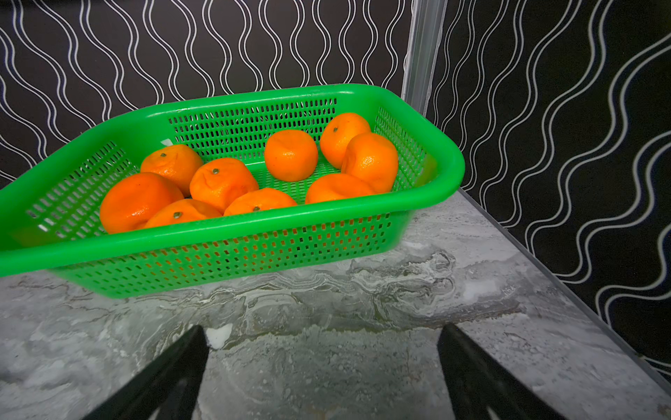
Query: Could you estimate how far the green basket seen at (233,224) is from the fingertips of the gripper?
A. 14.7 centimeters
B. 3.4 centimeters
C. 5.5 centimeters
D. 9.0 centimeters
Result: D
